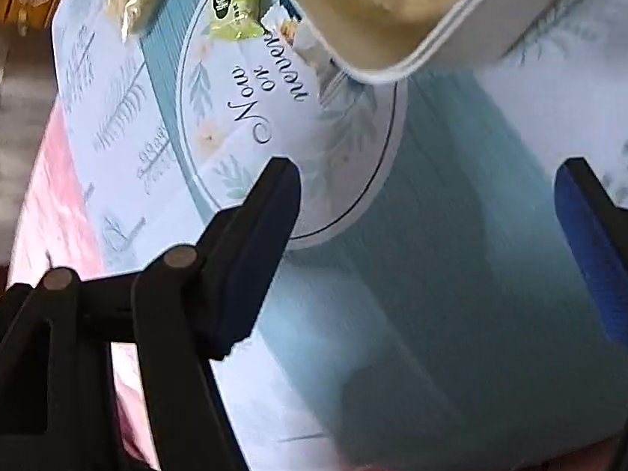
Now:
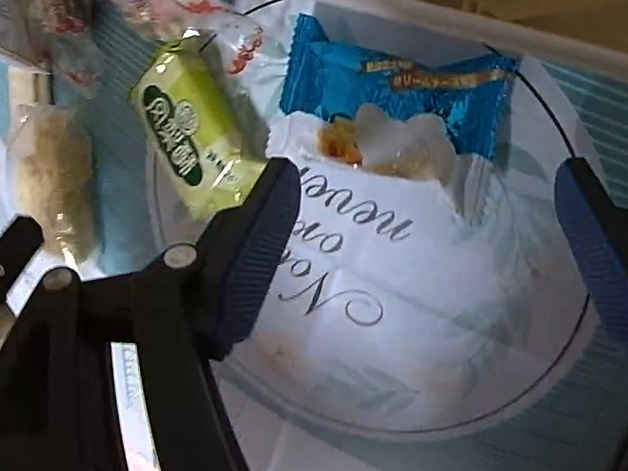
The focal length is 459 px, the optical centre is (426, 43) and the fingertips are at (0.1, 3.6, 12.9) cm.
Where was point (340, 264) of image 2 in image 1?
[265, 100]
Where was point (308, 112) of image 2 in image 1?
[285, 8]
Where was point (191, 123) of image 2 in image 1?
out of view
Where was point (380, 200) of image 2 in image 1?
[300, 74]
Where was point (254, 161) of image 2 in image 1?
[253, 20]
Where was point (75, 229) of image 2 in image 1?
[138, 11]
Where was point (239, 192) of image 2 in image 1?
[240, 33]
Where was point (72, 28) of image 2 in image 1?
out of view
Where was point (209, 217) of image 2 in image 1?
[217, 40]
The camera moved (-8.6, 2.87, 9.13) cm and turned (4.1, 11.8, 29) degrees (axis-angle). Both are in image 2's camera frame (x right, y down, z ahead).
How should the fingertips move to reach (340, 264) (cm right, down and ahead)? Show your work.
Match in image 1: (265, 100)
Lens distortion: large, but it mostly cancels out here
Without the rotation = (265, 100) rotated by (-4.1, -11.8, -29) degrees = (213, 244)
Disparity in x = 213 − 340 = -127 px
Pixels from centre = 213 − 426 = -213 px
Depth = (focal length × move right − pixels from centre × move ahead) ÷ disparity = (459 × (-8.6) − (-213) × 9.13) ÷ (-127) = (-3947.4 − (-1944.69)) ÷ (-127) = -2002.71 ÷ (-127) = 15.8 cm
Right of the camera ≈ -3.3 cm
Down from the camera ≈ 8.4 cm
From the fingertips = (right, down, depth) − fingertips = (-3.3, 8.4, 15.8) − (0.1, 3.6, 12.9) = (-3.4, 4.8, 2.9) cm
Would closing now pinch that exact spot? no
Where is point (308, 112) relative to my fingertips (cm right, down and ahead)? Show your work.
Match in image 1: (285, 8)
Lens distortion: small
Without the rotation = (285, 8) rotated by (-4.1, -11.8, -29) degrees = (186, 142)
Disparity in x = 186 − 308 = -122 px
Pixels from centre = 186 − 426 = -240 px
Depth = (focal length × move right − pixels from centre × move ahead) ÷ disparity = (459 × (-8.6) − (-240) × 9.13) ÷ (-122) = (-3947.4 − (-2191.2)) ÷ (-122) = -1756.2 ÷ (-122) = 14.4 cm
Right of the camera = (x − centre x) × depth ÷ focal length = (308 − 426) × 14.4 ÷ 459 = -3.7 cm
Down from the camera = (y − centre y) × depth ÷ focal length = (112 − 43) × 14.4 ÷ 459 = 2.2 cm
From the fingertips = (right, down, depth) − fingertips = (-3.7, 2.2, 14.4) − (0.1, 3.6, 12.9) = (-3.8, -1.4, 1.5) cm
Would closing now pinch that exact spot? no
